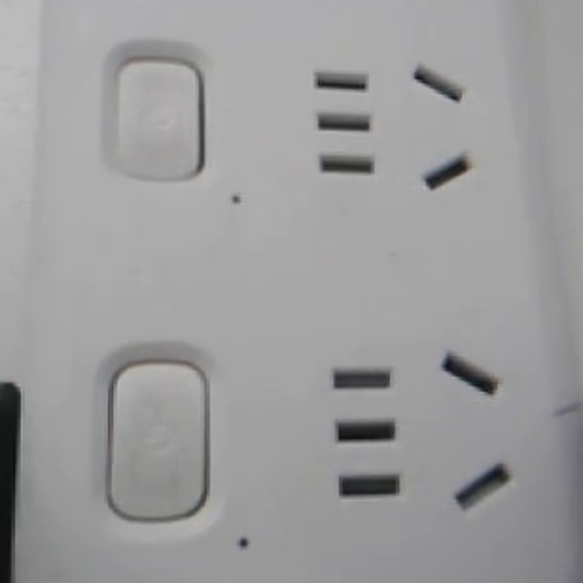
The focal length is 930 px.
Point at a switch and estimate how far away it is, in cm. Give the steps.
Pixel: (159, 400)
Opposite edges: (159, 362), (159, 519)
Size in pixels = 519 − 362 = 157 px
True size ≈ 1.8 cm
Distance from the camera = focal length × true size ÷ size in pixels = 930 × 1.8 ÷ 157 = 10.7 cm
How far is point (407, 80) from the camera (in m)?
0.129
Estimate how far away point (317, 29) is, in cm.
12.8
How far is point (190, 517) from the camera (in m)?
0.104
